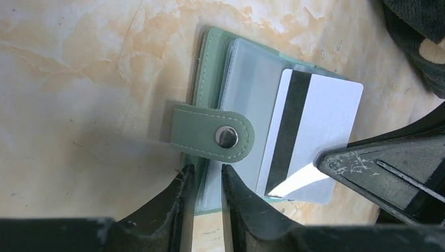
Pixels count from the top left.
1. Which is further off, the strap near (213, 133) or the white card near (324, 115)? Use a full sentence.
In this photo, of the strap near (213, 133) and the white card near (324, 115), the more distant one is the white card.
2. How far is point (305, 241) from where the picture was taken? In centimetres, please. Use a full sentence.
Point (305, 241) lies at roughly 3.2cm from the camera.
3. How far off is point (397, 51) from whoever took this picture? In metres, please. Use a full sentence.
The camera sees point (397, 51) at a depth of 0.323m.
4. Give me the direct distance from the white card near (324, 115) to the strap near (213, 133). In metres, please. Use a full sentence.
distance from the white card near (324, 115) to the strap near (213, 133) is roughly 0.098m
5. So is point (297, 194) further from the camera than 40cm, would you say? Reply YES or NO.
NO.
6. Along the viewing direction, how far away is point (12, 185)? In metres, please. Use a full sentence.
Along the camera's viewing axis, point (12, 185) is 0.100m out.
